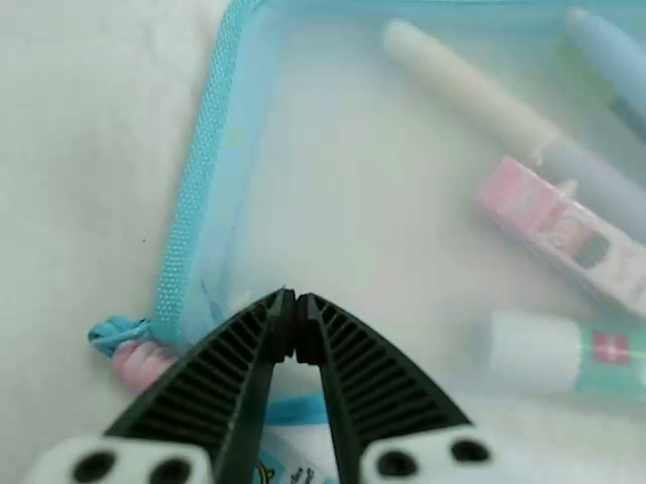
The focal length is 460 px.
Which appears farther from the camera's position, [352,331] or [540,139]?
[540,139]

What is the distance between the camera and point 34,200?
0.664 feet

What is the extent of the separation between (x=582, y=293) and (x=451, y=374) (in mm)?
58

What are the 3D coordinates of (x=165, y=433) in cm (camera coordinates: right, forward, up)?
(-2.6, 8.2, -3.5)

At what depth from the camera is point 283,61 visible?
0.661 feet

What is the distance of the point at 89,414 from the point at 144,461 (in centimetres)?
13.6

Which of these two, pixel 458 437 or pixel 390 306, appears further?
pixel 390 306

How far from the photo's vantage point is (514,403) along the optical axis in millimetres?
165

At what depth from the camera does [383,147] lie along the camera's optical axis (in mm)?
194

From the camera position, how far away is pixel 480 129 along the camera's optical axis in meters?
0.189

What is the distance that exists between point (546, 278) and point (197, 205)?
0.141 metres

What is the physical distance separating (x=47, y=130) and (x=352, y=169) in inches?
5.41

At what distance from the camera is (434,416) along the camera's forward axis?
86 mm

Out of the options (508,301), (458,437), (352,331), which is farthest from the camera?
(508,301)

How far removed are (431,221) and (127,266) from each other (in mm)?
128

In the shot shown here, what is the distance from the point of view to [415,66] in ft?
0.633

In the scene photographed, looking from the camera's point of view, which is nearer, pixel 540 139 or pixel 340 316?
pixel 340 316

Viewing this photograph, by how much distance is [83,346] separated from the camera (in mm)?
191

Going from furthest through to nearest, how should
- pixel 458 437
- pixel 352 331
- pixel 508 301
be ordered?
pixel 508 301, pixel 352 331, pixel 458 437

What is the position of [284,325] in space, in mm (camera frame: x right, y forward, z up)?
(-7, 122, -24)

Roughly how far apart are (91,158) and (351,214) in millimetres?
117

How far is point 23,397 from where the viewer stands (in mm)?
190

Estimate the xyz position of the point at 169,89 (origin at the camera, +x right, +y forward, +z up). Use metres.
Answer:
(-0.063, 0.204, 0.065)
